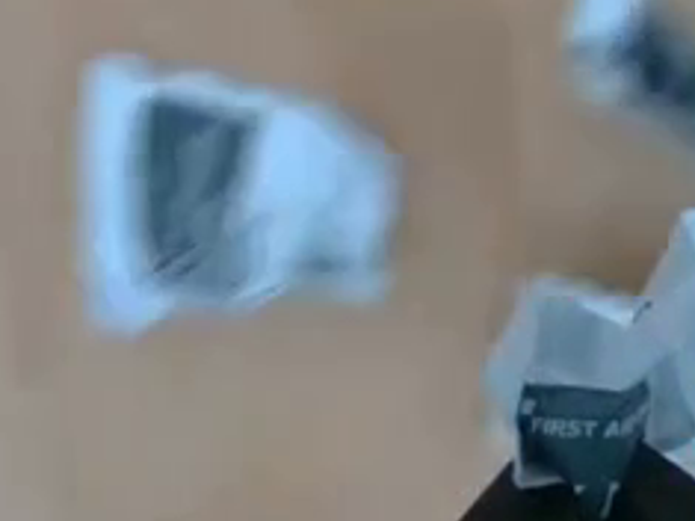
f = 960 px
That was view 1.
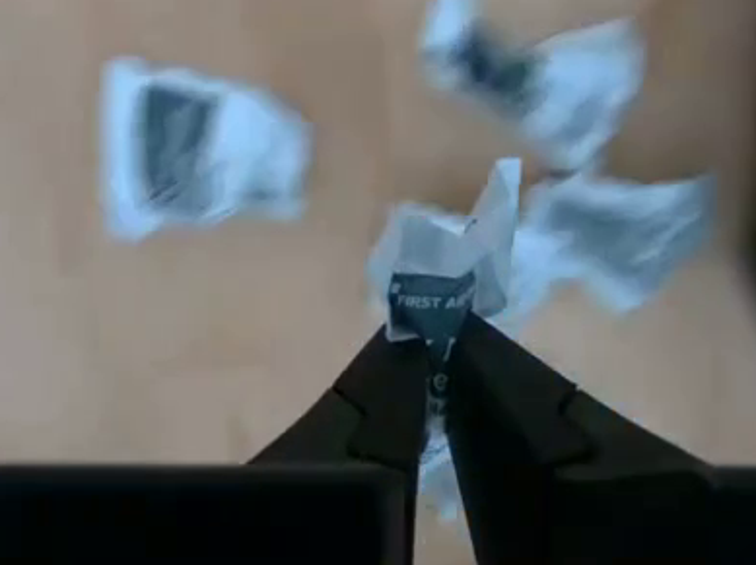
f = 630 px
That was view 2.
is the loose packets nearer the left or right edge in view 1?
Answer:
Left
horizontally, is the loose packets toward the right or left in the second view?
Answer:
Left
